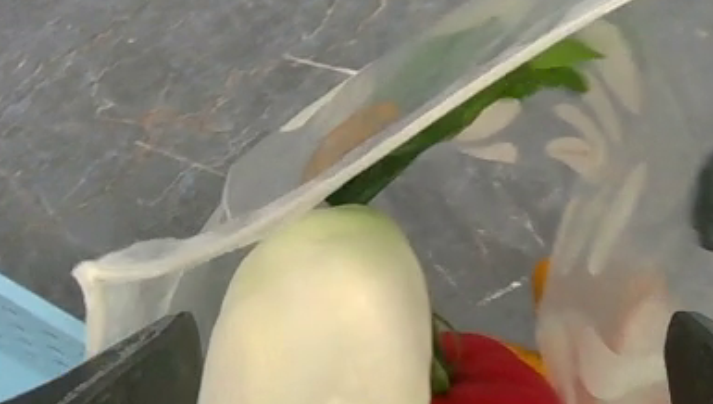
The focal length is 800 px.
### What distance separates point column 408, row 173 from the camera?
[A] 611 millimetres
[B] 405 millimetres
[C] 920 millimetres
[B] 405 millimetres

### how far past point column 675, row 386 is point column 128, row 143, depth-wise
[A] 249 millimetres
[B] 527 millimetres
[A] 249 millimetres

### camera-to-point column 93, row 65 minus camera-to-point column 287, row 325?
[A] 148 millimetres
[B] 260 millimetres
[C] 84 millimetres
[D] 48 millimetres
[B] 260 millimetres

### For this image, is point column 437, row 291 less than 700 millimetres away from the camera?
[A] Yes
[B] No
[A] Yes

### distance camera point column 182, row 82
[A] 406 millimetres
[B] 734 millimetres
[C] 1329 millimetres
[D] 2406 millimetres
[A] 406 millimetres

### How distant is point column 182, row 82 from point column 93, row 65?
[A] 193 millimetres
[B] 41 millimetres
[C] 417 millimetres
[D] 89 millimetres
[B] 41 millimetres

